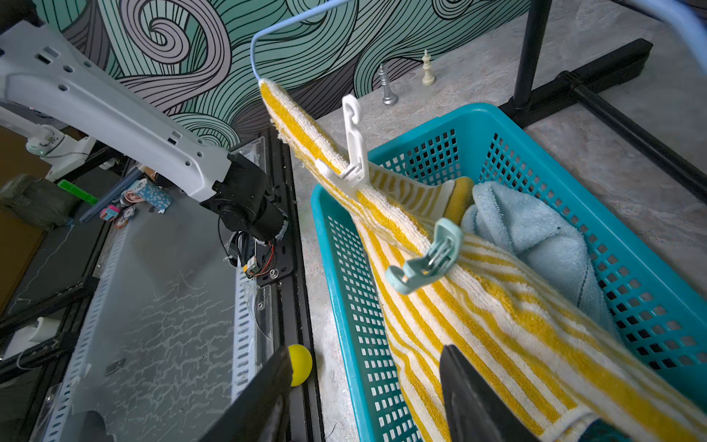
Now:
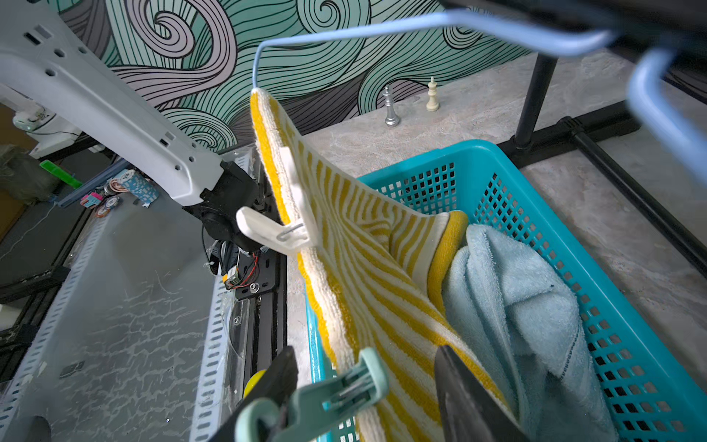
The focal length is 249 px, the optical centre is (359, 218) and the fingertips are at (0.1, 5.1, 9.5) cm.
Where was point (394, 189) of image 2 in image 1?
[398, 162]
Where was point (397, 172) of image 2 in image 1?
[400, 144]
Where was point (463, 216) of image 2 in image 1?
[468, 180]
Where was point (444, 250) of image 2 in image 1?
[453, 210]
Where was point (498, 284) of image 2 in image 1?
[506, 234]
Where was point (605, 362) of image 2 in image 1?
[616, 296]
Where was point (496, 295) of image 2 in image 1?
[506, 244]
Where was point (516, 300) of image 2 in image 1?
[526, 247]
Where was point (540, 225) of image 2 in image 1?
[544, 176]
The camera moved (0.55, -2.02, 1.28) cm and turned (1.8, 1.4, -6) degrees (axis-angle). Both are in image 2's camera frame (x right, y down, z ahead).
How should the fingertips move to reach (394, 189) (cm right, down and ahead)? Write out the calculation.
Same point in image 1: (398, 162)
Lens distortion: small, but non-square pixels can throw off triangulation
Depth ≈ 34.3 cm
Right of the camera ≈ 4.8 cm
Down from the camera ≈ -3.7 cm
Offset = (right, down, depth) − fingertips = (4.8, -3.7, 34.3) − (0.1, 5.1, 9.5) = (4.7, -8.8, 24.8) cm
Between the fingers? no
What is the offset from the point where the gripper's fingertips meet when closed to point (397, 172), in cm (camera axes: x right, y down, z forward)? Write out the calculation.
Same point in image 1: (400, 144)
Lens distortion: small, but non-square pixels can throw off triangulation
Depth ≈ 32.7 cm
Right of the camera ≈ 5.0 cm
Down from the camera ≈ -5.6 cm
Offset = (right, down, depth) − fingertips = (5.0, -5.6, 32.7) − (0.1, 5.1, 9.5) = (4.9, -10.7, 23.2) cm
Between the fingers? no
